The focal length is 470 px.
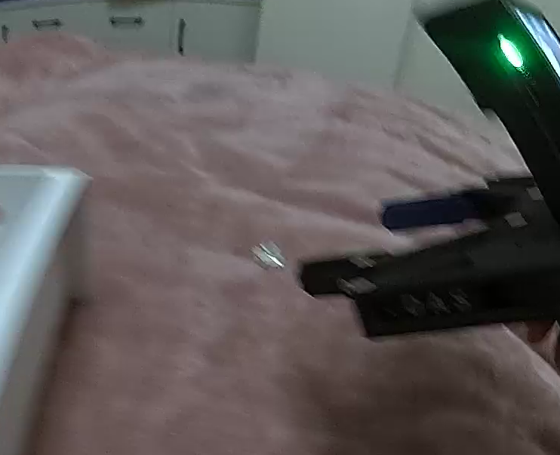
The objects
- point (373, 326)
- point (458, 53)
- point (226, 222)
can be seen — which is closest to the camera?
point (458, 53)

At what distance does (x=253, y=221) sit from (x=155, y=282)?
10.4cm

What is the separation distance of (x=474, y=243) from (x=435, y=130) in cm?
48.3

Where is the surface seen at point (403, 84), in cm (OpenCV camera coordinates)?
(34.8, -42.7, 126.4)

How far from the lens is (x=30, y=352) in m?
0.196

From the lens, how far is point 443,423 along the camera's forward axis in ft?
0.782

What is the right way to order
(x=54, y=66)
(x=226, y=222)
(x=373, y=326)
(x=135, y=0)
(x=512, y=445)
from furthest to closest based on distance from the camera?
(x=135, y=0)
(x=54, y=66)
(x=226, y=222)
(x=512, y=445)
(x=373, y=326)

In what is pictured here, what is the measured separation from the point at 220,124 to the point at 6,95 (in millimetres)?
304

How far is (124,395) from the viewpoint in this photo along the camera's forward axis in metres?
0.232

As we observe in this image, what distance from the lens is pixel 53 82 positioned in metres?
0.597

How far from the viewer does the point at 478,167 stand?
53.1cm

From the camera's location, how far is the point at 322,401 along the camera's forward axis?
0.804 feet

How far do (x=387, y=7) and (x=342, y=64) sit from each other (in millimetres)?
210

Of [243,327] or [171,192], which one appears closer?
[243,327]

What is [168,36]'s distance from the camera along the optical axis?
155.7 centimetres

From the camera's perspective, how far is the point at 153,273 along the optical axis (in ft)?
1.027

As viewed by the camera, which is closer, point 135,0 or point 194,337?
point 194,337

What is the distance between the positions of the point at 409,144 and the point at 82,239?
41.4 cm

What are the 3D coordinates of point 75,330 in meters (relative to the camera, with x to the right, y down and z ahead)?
(-0.128, 0.059, 0.264)

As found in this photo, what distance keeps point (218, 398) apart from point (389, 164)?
335 mm

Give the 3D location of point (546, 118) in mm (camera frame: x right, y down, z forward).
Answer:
(77, -37, 119)

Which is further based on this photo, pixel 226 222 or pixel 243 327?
pixel 226 222

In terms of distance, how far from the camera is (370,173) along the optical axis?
1.551 ft
